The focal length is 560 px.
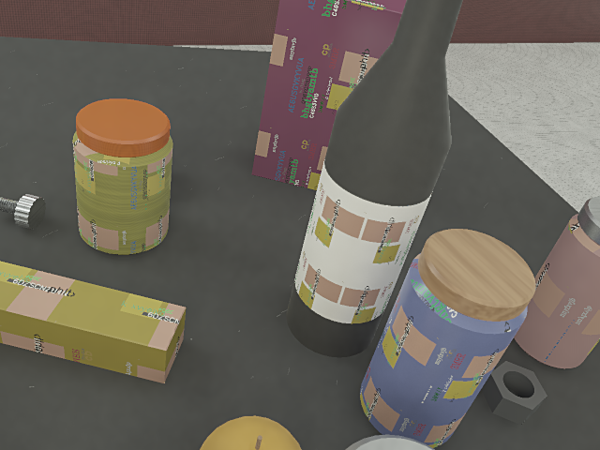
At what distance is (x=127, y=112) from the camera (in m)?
0.450

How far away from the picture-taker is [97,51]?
796 mm

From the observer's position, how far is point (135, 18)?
258.0cm

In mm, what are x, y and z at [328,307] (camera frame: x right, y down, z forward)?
(21, 60, 410)

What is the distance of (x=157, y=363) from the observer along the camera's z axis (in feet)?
1.251

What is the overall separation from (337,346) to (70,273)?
0.224 m

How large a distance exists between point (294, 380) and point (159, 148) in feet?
0.676

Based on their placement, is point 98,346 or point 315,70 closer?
point 98,346

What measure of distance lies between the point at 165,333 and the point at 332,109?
0.289m

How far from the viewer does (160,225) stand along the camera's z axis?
19.15 inches

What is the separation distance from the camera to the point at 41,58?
0.745 meters

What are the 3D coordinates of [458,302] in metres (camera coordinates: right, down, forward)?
(0.087, 0.043, 0.307)

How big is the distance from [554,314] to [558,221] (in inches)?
10.09

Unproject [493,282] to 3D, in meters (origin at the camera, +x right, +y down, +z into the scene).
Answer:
(0.110, 0.033, 0.316)

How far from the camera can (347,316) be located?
41.2 cm

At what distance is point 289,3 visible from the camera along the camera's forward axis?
19.95 inches

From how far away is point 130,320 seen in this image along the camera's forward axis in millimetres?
386

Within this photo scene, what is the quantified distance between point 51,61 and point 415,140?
599 millimetres

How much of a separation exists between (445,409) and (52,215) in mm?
374
